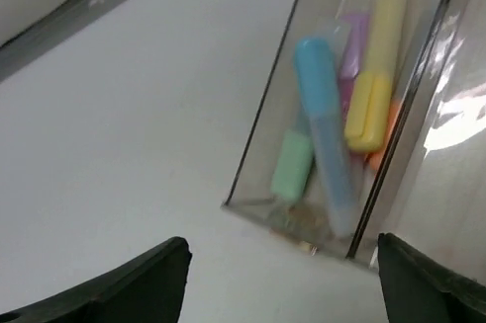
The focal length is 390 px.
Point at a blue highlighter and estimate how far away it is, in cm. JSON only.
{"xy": [313, 60], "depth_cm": 22.5}
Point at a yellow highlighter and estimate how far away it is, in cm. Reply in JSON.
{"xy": [366, 122], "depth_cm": 22.6}
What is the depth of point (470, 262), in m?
0.233
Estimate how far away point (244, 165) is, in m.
0.298
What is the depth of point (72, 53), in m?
0.372
